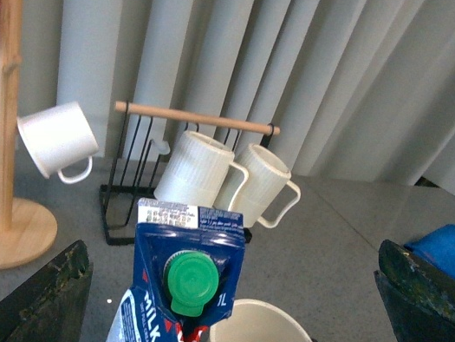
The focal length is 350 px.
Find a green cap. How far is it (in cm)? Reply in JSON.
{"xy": [191, 272], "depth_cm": 18.2}
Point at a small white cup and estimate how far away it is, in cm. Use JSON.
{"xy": [56, 134], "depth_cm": 36.4}
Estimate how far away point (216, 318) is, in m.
0.18
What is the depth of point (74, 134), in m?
0.37
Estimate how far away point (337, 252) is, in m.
0.60
